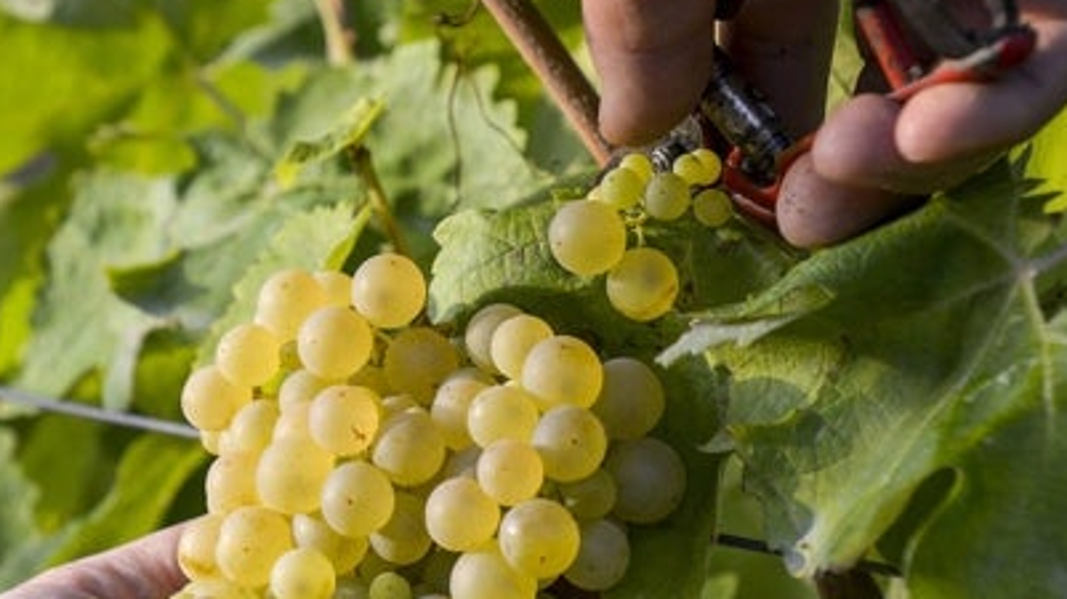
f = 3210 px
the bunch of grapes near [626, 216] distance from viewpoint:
693 mm
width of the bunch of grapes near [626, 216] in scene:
28 mm
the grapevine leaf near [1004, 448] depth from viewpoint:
613 mm
